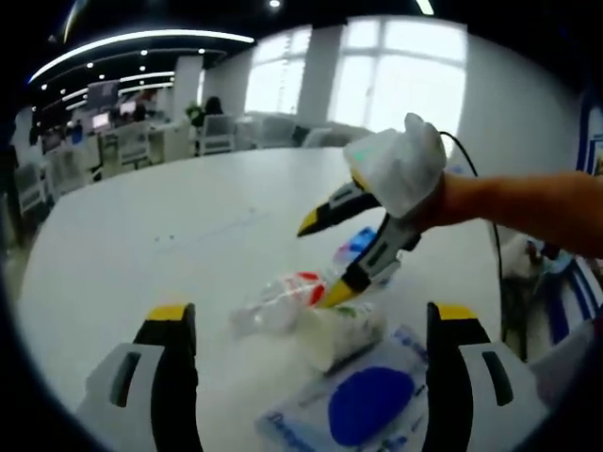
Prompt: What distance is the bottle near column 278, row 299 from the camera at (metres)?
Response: 0.211

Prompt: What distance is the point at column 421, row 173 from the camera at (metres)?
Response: 0.119

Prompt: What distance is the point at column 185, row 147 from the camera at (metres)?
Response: 2.307

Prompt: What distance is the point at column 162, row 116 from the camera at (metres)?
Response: 3.644

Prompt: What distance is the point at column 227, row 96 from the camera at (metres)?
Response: 4.132

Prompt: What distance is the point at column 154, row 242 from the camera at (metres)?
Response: 0.295

